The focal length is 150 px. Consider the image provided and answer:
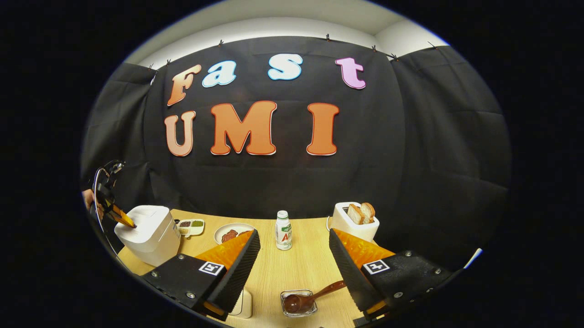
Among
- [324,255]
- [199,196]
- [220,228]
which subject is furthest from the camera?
[199,196]

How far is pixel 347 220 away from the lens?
0.446 metres

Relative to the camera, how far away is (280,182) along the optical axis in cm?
76.3

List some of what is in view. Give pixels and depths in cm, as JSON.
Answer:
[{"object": "table", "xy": [296, 268], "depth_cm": 37.9}]

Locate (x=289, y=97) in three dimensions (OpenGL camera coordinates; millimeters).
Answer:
(-20, 405, -670)

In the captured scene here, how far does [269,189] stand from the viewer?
2.524 ft

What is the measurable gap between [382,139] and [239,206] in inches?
37.54

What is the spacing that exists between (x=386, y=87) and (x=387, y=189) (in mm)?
754

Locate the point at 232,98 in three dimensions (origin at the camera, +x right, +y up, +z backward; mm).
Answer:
(-327, 421, -653)

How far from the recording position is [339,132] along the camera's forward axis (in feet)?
2.354

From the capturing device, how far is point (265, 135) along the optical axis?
70.7 centimetres

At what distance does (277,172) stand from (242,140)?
26.4 cm

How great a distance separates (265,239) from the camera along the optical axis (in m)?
0.552

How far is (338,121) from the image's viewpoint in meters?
0.705

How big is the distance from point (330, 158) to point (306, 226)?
16.12 inches

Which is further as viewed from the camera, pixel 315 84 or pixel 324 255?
pixel 315 84

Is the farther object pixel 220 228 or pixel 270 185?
pixel 270 185

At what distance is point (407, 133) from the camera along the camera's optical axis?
67.9cm
